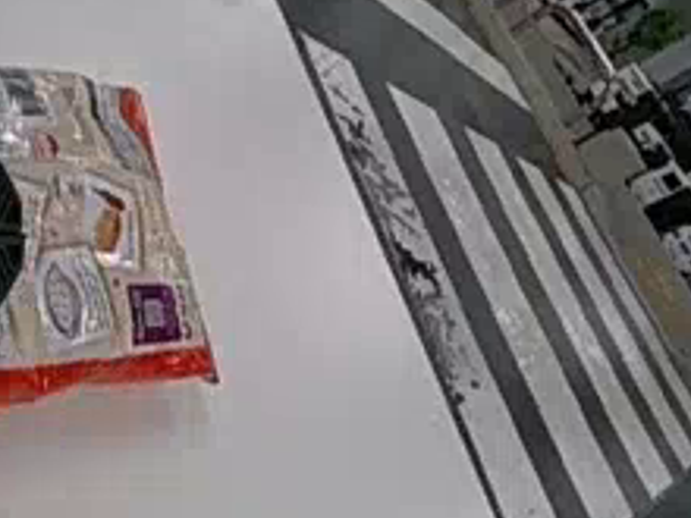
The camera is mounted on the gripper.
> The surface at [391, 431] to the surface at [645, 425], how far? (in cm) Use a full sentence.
The estimated distance from the surface at [645, 425] to the surface at [391, 431] is 417.3 centimetres.
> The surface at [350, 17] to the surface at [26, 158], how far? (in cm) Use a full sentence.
The estimated distance from the surface at [26, 158] to the surface at [350, 17] is 356.5 centimetres.
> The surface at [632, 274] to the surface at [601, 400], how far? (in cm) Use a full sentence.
The estimated distance from the surface at [601, 400] to the surface at [632, 274] is 293.0 centimetres.
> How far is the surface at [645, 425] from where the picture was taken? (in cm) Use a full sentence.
The range from the camera to the surface at [645, 425] is 423.3 centimetres.
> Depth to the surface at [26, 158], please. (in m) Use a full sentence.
The distance between the lens and the surface at [26, 158] is 0.258 metres.
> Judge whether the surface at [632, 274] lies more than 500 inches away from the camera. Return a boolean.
false
